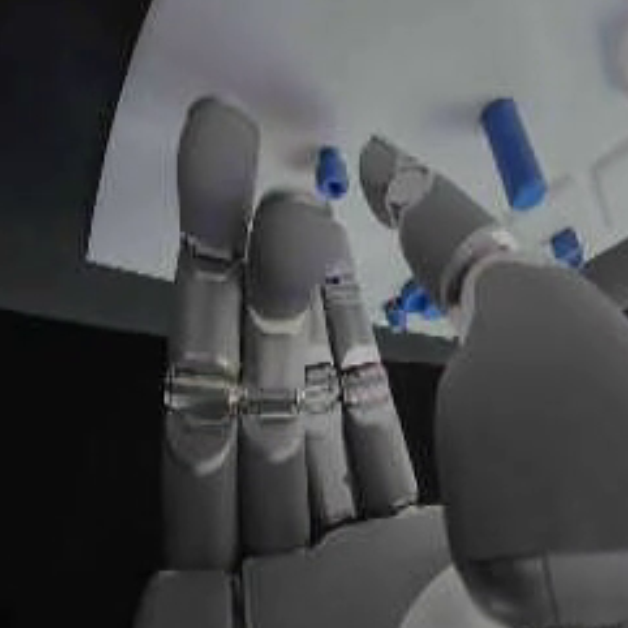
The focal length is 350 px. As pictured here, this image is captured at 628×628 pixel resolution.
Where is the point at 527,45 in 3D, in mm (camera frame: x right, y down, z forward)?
(79, -88, 105)

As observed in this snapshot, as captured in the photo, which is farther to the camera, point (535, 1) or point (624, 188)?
point (624, 188)

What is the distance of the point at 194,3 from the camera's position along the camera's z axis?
0.090m

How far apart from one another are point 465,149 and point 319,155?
7.2cm

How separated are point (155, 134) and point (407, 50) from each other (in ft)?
0.323

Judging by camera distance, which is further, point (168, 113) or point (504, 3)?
point (168, 113)

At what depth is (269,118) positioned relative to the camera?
0.423 feet

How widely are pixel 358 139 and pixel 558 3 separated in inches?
3.69

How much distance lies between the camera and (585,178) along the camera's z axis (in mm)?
176

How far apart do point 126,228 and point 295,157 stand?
9.3cm

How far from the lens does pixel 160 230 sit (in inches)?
6.97

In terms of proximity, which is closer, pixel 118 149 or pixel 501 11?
pixel 501 11

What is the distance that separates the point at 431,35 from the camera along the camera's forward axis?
0.341ft

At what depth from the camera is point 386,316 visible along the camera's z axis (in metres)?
0.300

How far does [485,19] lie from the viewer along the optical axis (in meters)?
0.098

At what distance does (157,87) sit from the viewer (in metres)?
0.112

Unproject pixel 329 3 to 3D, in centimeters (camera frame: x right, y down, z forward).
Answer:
(0.0, -7.7, 9.5)

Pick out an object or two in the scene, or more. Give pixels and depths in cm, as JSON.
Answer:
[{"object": "short peg", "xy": [512, 155], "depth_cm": 11.3}]
